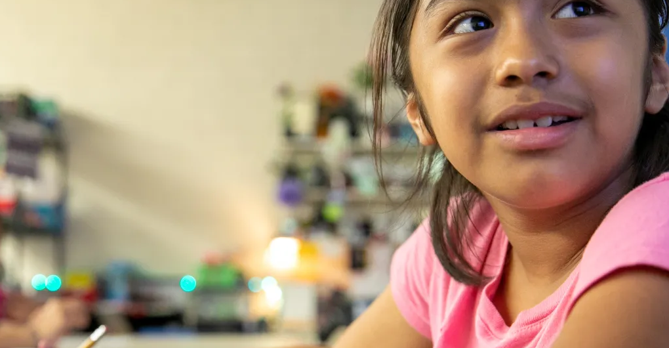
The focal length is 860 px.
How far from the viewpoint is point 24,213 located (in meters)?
5.17

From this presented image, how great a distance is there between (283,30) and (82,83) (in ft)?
4.66

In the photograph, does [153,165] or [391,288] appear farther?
[153,165]

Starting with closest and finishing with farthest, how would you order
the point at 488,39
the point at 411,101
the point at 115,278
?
the point at 488,39, the point at 411,101, the point at 115,278

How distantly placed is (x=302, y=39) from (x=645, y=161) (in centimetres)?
537

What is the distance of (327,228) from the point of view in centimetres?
529

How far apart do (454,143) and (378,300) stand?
324mm

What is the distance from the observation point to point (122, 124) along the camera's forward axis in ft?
19.0

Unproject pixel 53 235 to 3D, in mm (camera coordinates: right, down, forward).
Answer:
(-1858, 405, 5564)

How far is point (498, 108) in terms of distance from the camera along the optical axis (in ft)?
2.11

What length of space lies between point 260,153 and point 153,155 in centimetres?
73

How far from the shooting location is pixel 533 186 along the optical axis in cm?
64

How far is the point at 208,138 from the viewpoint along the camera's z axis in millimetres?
5871

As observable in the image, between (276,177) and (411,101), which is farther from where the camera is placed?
(276,177)

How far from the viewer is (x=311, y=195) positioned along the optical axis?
548 cm

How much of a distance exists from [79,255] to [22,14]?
5.55 feet

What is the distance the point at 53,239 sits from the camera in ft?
18.4

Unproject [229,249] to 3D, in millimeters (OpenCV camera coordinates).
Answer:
(-722, 515, 5825)

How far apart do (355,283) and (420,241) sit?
3846mm

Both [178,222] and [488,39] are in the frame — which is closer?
[488,39]

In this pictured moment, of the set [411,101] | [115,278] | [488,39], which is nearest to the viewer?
[488,39]

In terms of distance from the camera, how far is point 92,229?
18.7 feet

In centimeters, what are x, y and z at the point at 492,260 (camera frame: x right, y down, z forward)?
(15, 8, 80)
